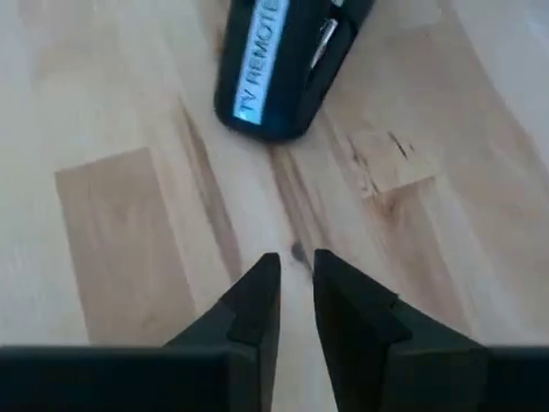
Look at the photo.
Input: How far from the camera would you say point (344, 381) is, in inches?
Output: Estimated at 3.2 in.
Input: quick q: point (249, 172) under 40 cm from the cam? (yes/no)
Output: Yes
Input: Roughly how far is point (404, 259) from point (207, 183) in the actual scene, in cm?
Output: Just about 9.6 cm.
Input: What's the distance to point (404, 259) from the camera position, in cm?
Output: That's 16.9 cm.
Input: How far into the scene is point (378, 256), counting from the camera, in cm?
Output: Approximately 16.9 cm.
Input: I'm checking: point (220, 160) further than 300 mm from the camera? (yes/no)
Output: No
